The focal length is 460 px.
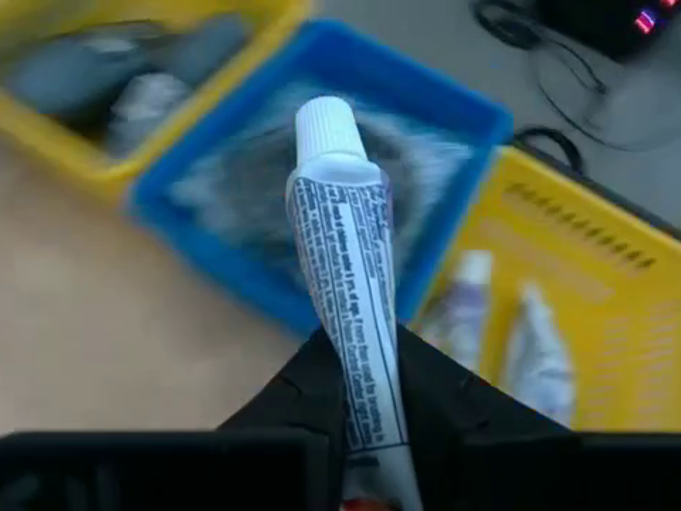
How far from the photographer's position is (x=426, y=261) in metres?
0.190

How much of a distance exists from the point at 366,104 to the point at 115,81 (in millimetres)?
133

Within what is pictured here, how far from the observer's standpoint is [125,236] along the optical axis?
224 mm

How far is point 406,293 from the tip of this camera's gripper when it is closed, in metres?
0.077

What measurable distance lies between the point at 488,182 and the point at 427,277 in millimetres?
90

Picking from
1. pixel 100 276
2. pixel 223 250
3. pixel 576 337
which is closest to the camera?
pixel 223 250

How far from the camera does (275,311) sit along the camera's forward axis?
0.584ft

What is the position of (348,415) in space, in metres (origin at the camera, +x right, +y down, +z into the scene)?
(0.001, 0.028, 0.080)

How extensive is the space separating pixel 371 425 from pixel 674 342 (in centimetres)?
20.1

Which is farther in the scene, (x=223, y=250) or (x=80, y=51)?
(x=80, y=51)

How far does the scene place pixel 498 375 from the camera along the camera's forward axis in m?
0.231

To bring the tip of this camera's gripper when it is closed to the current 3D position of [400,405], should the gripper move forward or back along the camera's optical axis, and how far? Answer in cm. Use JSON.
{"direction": "back", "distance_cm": 3.0}

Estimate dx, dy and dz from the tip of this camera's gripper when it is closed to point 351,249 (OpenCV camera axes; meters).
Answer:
(-0.001, -0.020, -0.020)

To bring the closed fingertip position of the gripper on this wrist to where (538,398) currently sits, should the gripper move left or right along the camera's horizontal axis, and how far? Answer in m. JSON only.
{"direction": "right", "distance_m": 0.087}

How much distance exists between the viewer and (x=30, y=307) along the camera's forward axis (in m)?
0.197

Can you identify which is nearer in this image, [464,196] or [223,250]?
[223,250]

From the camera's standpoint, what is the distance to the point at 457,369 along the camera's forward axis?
80 mm

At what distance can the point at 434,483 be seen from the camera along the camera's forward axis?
0.067 metres

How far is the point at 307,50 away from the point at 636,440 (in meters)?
0.243

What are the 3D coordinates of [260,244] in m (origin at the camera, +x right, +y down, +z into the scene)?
(-0.034, -0.005, 0.194)

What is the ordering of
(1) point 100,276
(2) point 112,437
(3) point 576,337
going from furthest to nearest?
(3) point 576,337 → (1) point 100,276 → (2) point 112,437

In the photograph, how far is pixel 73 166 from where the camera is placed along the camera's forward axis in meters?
0.181

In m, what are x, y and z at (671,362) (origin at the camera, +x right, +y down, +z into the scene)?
(0.147, 0.048, 0.213)

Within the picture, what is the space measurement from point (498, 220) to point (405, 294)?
10.5cm

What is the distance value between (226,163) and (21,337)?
0.383 feet

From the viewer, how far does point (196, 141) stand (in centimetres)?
19.1

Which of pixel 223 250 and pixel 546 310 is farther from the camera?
pixel 546 310
